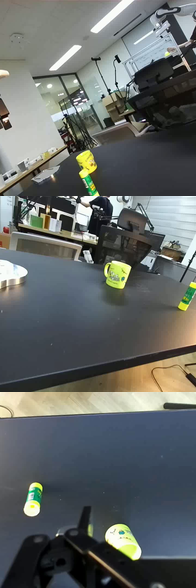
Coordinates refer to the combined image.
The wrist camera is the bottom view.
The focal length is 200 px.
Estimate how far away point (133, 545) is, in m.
0.603
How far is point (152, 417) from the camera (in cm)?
51.2
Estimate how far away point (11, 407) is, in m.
1.307
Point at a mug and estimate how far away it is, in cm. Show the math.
Location: (121, 536)
Edge pixels: (108, 528), (141, 550)
Apparent size = √((141 − 108)² + (550 − 528)²) = 40 px
Actual size ≈ 11.8 cm
Distance = focal length × actual size ÷ apparent size = 200 × 11.8 ÷ 40 = 59.0 cm
